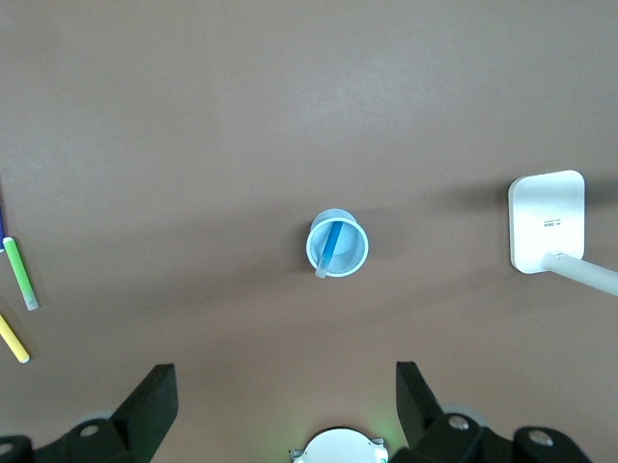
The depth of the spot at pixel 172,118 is 59.1 cm.
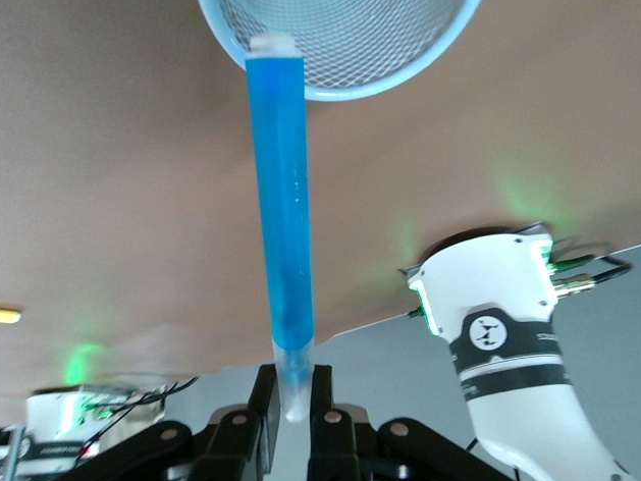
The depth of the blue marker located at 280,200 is 10.5 cm.
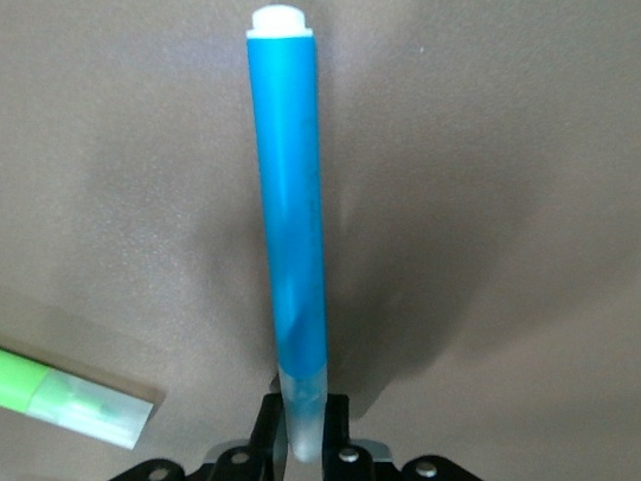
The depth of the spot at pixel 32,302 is 14.2 cm.
